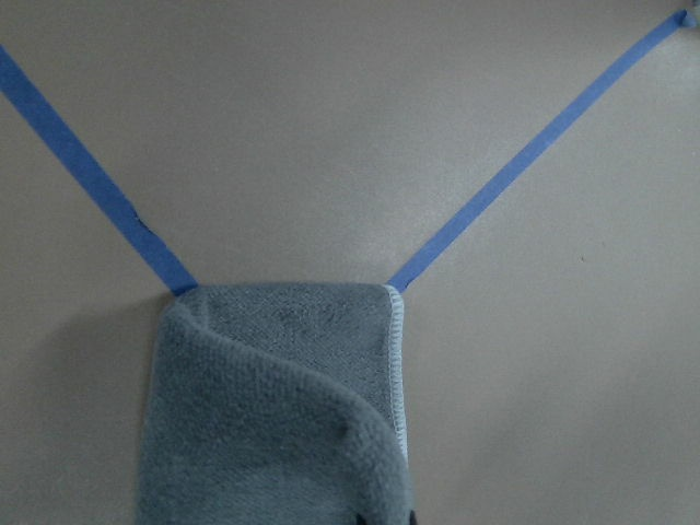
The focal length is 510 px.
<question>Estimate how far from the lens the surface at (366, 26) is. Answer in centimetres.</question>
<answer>23.2 centimetres</answer>
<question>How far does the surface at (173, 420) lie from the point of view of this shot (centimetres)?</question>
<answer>17.4 centimetres</answer>
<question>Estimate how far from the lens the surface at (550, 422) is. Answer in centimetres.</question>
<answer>28.8 centimetres</answer>
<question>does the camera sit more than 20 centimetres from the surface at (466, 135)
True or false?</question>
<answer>True</answer>
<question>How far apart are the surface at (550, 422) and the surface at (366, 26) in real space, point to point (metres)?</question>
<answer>0.232 metres</answer>
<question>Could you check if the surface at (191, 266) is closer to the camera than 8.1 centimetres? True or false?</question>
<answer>False</answer>
